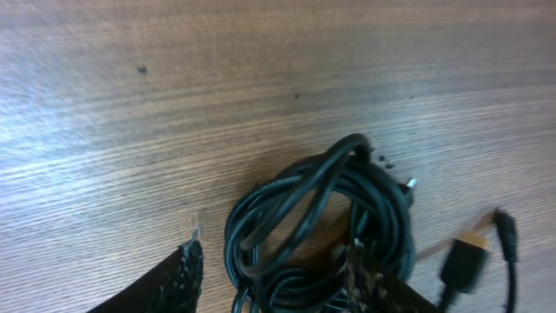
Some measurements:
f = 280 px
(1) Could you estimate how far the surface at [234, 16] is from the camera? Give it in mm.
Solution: 168
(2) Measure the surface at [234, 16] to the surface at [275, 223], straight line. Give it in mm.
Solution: 125
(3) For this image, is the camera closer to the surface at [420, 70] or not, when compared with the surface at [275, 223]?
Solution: No.
